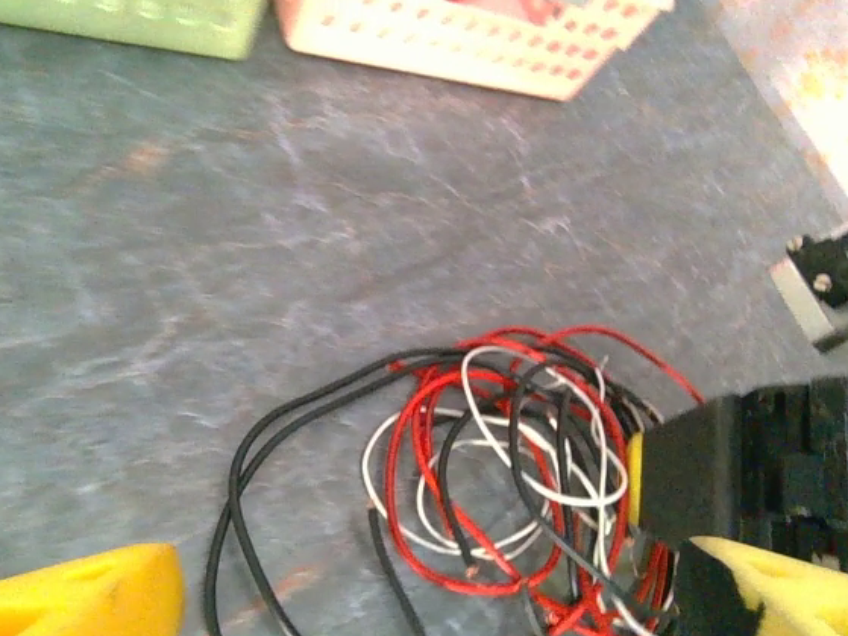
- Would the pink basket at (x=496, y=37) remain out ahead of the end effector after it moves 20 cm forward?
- Yes.
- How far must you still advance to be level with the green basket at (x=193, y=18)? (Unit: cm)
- 21.1 cm.
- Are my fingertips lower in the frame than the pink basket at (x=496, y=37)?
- Yes.
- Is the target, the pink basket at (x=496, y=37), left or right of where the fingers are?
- Right.
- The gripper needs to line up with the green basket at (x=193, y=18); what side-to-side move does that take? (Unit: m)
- Left by 0.098 m.
